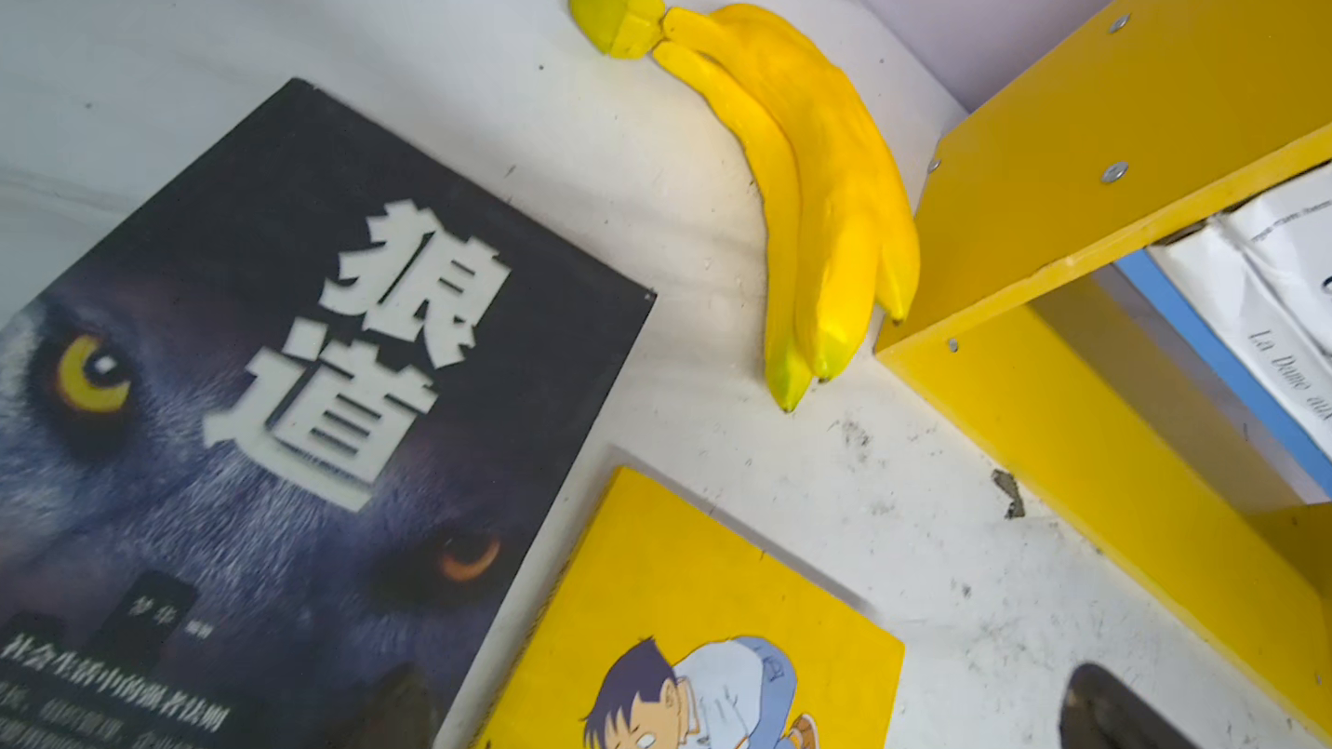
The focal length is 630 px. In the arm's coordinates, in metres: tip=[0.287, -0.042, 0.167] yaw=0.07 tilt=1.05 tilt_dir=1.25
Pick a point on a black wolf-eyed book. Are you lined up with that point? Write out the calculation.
Black wolf-eyed book: at (218, 452)
Going straight down, the gripper lands at: (518, 694)
Offset right in the picture ≈ -0.093 m
Offset up in the picture ≈ 0.057 m
Picture right, in the arm's axes = (cos(yaw), sin(yaw)) = (cos(0.07), sin(0.07)) = (0.998, 0.070)
Picture up, in the arm's axes = (-sin(yaw), cos(yaw)) = (-0.070, 0.998)
Move = offset right · picture right + offset up · picture up = -0.093 · (0.998, 0.070) + 0.057 · (-0.070, 0.998) = (-0.097, 0.050) m
New position = tip + move = (0.287, -0.042) + (-0.097, 0.050) = (0.190, 0.008) m
Distance to move = √((-0.097)² + 0.050²) = 0.109 m
Lined up (within 0.02 m)? 0.109 ≥ 0.02, so no
